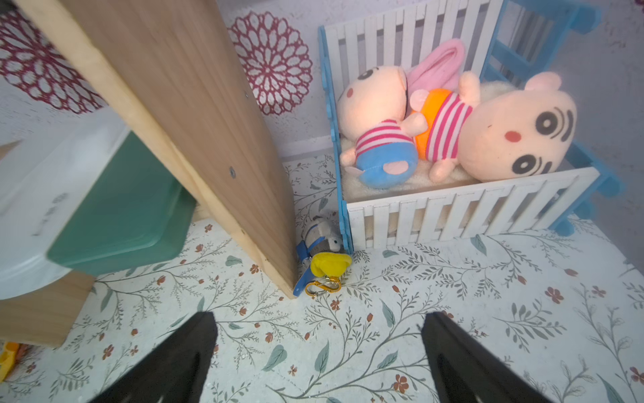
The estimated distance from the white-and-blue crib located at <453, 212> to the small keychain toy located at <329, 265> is 170 millimeters.
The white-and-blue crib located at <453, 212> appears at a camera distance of 281 millimeters.
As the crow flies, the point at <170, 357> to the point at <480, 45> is 530 millimeters.
